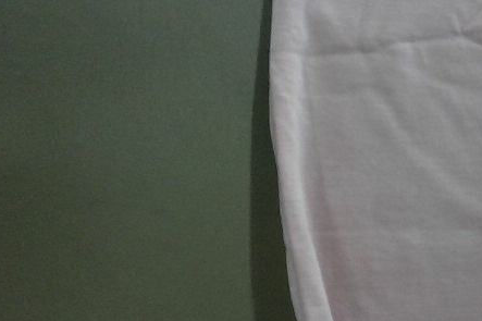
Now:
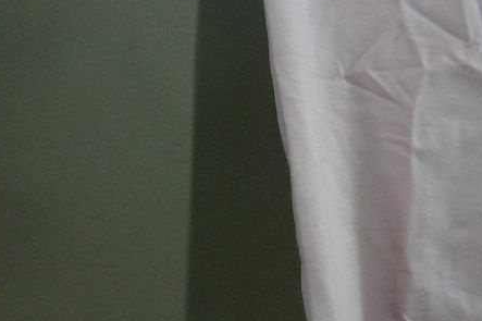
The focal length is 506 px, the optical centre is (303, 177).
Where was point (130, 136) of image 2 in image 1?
[197, 111]
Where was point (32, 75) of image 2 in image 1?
[79, 37]
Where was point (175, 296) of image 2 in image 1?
[256, 312]
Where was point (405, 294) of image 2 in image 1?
out of view
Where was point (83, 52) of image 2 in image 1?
[140, 8]
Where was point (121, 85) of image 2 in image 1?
[186, 48]
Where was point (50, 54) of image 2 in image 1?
[101, 12]
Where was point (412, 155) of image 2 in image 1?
out of view
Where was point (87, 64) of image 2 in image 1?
[145, 23]
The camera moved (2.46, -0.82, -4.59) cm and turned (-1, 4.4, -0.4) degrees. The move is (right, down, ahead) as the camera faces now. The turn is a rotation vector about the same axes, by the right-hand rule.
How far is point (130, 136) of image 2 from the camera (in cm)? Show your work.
Match in image 1: (197, 111)
Lens distortion: small
With the camera's turn undone = (197, 111) rotated by (1, -4.4, 0.4) degrees = (156, 100)
Disparity in y = 100 - 136 = -36 px
Pixels from centre = 100 - 177 = -77 px
Depth = (focal length * move down - pixels from centre * move ahead) / disparity = (506 * (-0.82) - (-77) * (-4.59)) / (-36) = (-414.92 - 353.43) / (-36) = -768.35 / (-36) = 21.3 cm
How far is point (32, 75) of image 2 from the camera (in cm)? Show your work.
Match in image 1: (79, 37)
Lens distortion: small
With the camera's turn undone = (79, 37) rotated by (1, -4.4, 0.4) degrees = (31, 20)
Disparity in y = 20 - 75 = -55 px
Pixels from centre = 20 - 177 = -157 px
Depth = (focal length * move down - pixels from centre * move ahead) / disparity = (506 * (-0.82) - (-157) * (-4.59)) / (-55) = (-414.92 - 720.63) / (-55) = -1135.55 / (-55) = 20.6 cm
